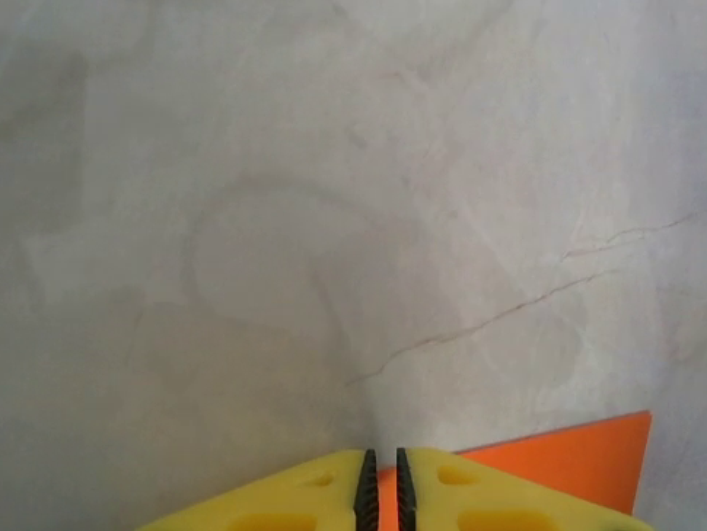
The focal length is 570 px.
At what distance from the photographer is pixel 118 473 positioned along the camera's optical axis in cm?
7.2

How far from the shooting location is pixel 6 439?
0.064 m

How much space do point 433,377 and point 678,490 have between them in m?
0.116

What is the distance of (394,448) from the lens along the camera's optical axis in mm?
97

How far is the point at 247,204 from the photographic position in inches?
2.95

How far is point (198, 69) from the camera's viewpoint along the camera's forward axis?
6.9 centimetres

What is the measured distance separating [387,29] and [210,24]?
26 mm

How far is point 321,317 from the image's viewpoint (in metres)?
0.085

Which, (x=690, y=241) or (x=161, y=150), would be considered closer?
(x=161, y=150)

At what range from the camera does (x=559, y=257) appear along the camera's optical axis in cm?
11.4

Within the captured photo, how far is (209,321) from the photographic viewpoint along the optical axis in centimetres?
7.5

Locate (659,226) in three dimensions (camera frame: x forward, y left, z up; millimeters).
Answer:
(134, -74, 9)

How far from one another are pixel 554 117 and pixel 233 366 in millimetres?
73

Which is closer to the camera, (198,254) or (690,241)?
(198,254)

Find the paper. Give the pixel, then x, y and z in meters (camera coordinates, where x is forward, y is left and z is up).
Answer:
[570, 458], at (0.128, -0.049, -0.044)

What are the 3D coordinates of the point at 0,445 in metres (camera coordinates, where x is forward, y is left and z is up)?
(0.064, 0.039, -0.020)

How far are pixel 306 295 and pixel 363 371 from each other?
1.7cm

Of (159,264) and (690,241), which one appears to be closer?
(159,264)
